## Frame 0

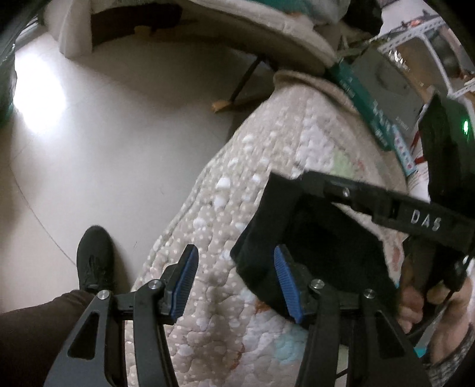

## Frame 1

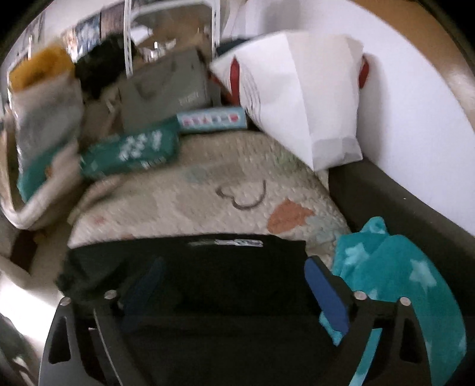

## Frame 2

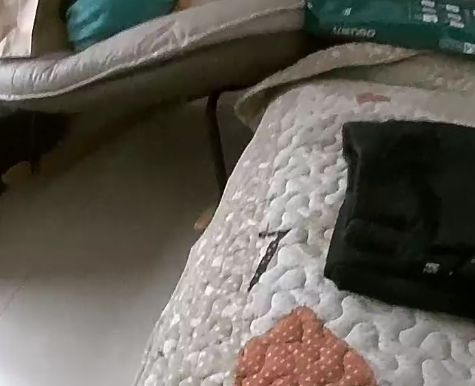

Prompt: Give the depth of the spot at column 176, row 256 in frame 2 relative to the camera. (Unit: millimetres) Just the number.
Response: 824

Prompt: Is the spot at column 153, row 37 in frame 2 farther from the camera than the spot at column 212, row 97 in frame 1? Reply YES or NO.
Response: YES

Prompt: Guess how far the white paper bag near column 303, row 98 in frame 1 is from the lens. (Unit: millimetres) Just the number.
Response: 317

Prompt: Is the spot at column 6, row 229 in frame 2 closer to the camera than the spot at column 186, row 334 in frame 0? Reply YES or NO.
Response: NO

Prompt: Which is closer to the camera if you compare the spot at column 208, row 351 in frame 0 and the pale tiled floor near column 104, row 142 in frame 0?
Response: spot at column 208, row 351 in frame 0

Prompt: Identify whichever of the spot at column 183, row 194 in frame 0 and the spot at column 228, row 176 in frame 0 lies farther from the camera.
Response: spot at column 183, row 194 in frame 0

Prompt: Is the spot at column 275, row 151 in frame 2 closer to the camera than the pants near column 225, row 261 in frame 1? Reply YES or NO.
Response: NO

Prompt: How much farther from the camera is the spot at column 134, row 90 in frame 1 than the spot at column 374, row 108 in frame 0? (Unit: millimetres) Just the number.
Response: 152

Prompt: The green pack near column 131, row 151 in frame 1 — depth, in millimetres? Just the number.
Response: 413

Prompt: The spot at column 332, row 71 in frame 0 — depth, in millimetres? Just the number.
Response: 371

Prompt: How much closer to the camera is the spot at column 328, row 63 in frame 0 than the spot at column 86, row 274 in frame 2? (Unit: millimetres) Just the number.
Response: 457

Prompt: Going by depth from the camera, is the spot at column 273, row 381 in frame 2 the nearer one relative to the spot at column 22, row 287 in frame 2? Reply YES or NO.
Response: YES

